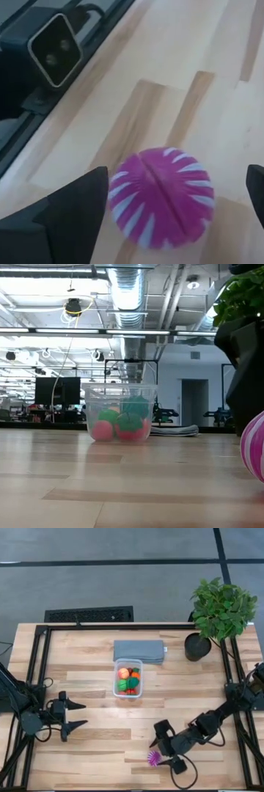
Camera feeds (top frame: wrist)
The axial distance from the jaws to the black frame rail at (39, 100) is 95 millimeters.
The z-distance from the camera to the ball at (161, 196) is 107 millimeters.
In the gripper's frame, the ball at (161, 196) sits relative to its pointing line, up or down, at 8 millimeters down.
